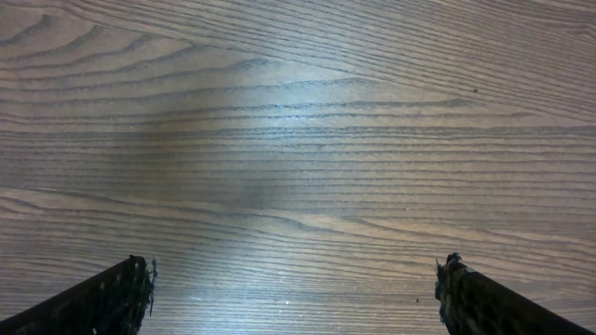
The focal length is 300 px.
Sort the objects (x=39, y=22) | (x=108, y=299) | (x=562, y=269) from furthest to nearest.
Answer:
1. (x=562, y=269)
2. (x=39, y=22)
3. (x=108, y=299)

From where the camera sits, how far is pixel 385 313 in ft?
0.966

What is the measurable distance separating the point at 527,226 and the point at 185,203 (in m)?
0.337

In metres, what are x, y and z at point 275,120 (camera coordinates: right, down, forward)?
(-0.020, -0.038, 0.242)

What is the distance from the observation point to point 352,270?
0.279 m

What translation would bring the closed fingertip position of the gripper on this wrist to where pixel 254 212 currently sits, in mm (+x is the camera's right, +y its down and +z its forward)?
(-36, 3, 156)

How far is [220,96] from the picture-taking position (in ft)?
0.758

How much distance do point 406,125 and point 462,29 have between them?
0.096m

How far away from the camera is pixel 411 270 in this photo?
292mm

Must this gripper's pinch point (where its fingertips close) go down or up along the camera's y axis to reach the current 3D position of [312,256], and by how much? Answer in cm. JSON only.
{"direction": "down", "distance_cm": 4.5}

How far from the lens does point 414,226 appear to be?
0.933 ft

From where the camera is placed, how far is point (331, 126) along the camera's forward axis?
252 millimetres

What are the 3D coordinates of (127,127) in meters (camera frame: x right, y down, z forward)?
(-0.127, -0.030, 0.221)

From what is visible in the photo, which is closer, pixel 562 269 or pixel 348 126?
pixel 348 126

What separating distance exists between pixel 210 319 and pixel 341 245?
5.13 inches

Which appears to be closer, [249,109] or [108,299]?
[108,299]

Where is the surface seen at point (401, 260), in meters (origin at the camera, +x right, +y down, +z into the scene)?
(0.097, 0.088, 0.288)

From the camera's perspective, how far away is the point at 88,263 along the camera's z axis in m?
0.232

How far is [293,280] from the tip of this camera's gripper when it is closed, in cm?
18.6

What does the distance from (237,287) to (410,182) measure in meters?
0.179

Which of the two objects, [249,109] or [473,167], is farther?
[473,167]

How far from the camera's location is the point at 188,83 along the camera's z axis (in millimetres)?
225

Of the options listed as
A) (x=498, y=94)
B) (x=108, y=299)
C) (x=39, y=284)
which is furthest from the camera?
(x=498, y=94)

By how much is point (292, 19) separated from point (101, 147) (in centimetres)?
17.2

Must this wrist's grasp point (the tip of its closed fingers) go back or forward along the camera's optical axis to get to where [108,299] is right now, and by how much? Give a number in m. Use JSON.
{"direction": "back", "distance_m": 0.019}

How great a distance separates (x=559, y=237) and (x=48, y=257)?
0.479 m

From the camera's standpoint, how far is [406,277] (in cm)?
29.2
